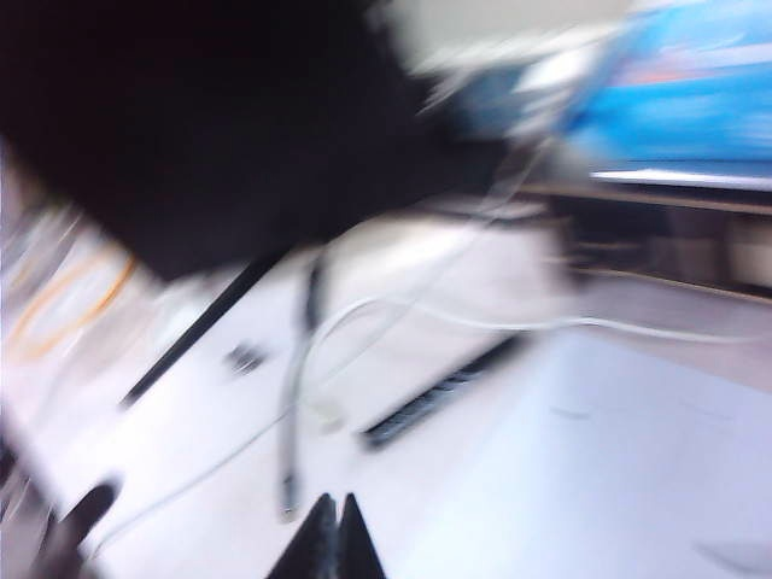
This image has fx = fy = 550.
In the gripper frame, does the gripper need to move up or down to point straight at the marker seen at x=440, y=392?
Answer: down
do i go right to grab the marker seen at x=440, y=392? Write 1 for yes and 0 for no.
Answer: 1
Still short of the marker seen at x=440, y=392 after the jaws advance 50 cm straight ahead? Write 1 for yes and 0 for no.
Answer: 0
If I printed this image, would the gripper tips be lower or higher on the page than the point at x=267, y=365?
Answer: lower
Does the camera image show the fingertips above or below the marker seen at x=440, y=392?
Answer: below
